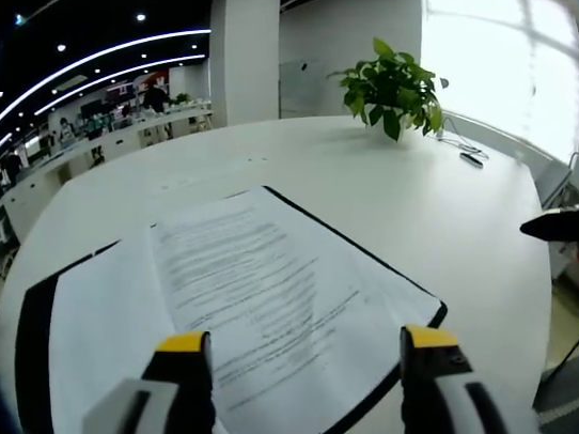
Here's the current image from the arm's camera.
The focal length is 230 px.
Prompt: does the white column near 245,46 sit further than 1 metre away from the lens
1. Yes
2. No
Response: 1

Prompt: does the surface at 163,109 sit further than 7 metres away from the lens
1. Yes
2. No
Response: 2

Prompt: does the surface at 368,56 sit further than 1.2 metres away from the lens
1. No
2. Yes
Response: 2

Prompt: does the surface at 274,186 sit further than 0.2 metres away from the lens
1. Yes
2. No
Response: 1

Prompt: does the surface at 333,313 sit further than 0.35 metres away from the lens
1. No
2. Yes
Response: 1

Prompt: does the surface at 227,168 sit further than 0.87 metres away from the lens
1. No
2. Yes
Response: 1

